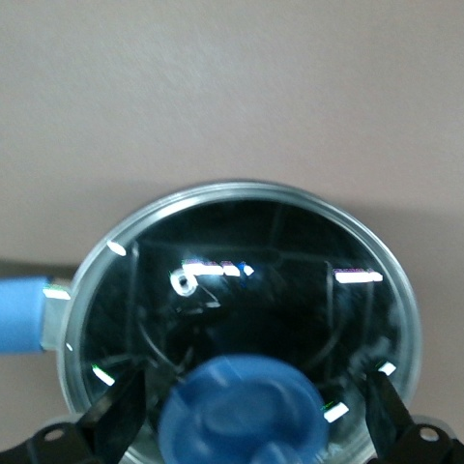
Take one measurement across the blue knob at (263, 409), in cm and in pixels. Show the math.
Real size ≈ 6.4 cm
Edge pixels: (162, 409), (322, 409)
Apparent size = 322 - 162 = 160 px
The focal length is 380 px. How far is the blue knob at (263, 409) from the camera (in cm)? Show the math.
Depth = focal length · real size / apparent size = 380 · 6.4 / 160 = 15.2 cm
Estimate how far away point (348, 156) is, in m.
0.252
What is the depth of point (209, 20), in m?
0.224
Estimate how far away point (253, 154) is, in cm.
24.6
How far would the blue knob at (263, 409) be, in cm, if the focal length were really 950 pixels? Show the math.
Depth = focal length · real size / apparent size = 950 · 6.4 / 160 = 38.0 cm
